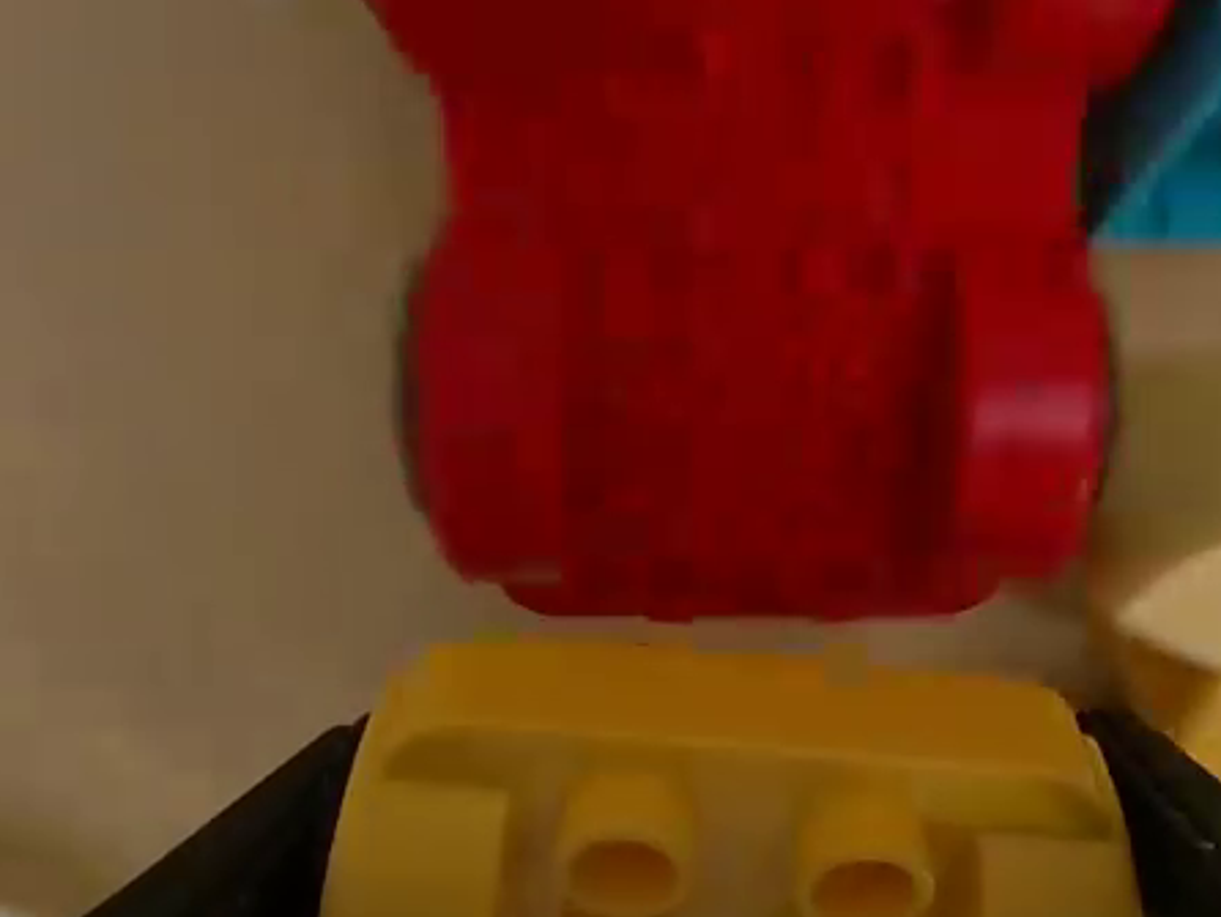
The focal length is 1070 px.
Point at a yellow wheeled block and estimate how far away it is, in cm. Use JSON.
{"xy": [598, 838], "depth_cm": 6.7}
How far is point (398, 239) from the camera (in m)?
0.11
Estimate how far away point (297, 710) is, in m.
0.14
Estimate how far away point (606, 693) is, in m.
0.07
